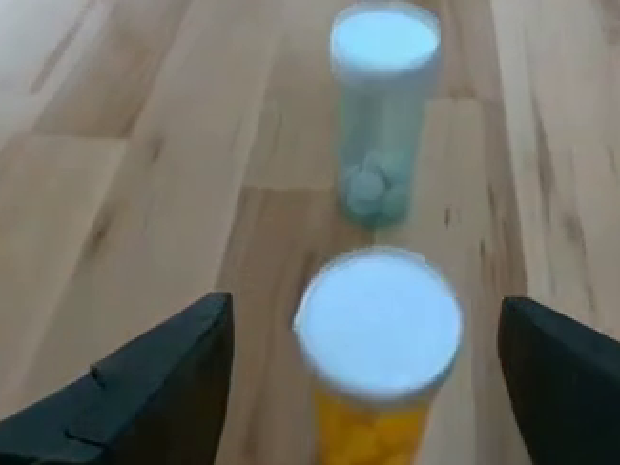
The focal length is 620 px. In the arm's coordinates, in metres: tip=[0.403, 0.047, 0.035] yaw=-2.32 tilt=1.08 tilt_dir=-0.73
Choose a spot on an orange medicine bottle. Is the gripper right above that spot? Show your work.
Orange medicine bottle: at (372, 370)
Going straight down, the gripper lands at: (379, 326)
Offset right in the image ~ -0.001 m
Offset up in the image ~ -0.012 m
Image right, in the arm's axes = (cos(yaw), sin(yaw)) = (cos(-2.32), sin(-2.32)) = (-0.681, -0.732)
Image up, in the arm's axes = (-sin(yaw), cos(yaw)) = (0.732, -0.681)
Move = offset right * image right + offset up * image up = -0.001 * (-0.681, -0.732) + (-0.012) * (0.732, -0.681) = (-0.008, 0.009) m
Goal = tip + move = (0.403, 0.047) + (-0.008, 0.009) = (0.395, 0.056) m
Distance to move = sqrt((-0.008)**2 + 0.009**2) = 0.012 m
Lined up (within 0.02 m)? 0.012 < 0.02, so yes
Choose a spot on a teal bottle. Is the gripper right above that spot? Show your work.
Teal bottle: at (380, 113)
Going straight down, the gripper lands at: (379, 326)
Offset right in the image ~ 0.004 m
Offset up in the image ~ 0.066 m
Image right, in the arm's axes = (cos(yaw), sin(yaw)) = (cos(-2.32), sin(-2.32)) = (-0.681, -0.732)
Image up, in the arm's axes = (-sin(yaw), cos(yaw)) = (0.732, -0.681)
Move = offset right * image right + offset up * image up = 0.004 * (-0.681, -0.732) + 0.066 * (0.732, -0.681) = (0.046, -0.048) m
Goal = tip + move = (0.403, 0.047) + (0.046, -0.048) = (0.449, -0.001) m
Distance to move = sqrt(0.046**2 + (-0.048)**2) = 0.066 m
Lined up (within 0.02 m)? 0.066 >= 0.02, so no
